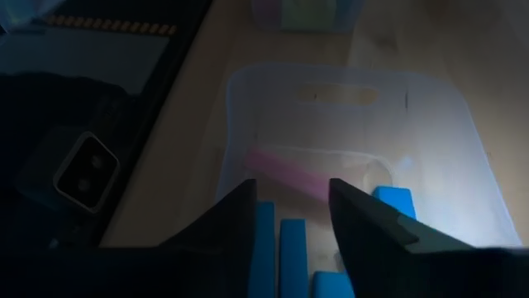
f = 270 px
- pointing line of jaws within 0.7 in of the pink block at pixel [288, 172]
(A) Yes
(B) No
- B
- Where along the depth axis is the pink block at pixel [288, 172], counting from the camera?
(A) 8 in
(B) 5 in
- A
